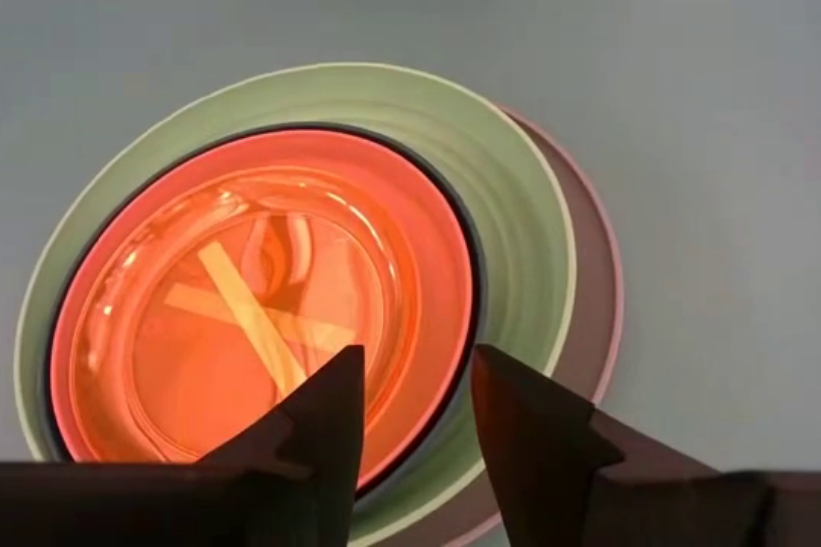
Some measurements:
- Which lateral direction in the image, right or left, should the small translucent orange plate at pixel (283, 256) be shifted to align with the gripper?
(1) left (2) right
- (2)
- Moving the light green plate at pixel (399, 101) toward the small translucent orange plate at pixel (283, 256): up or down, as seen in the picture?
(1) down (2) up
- (1)
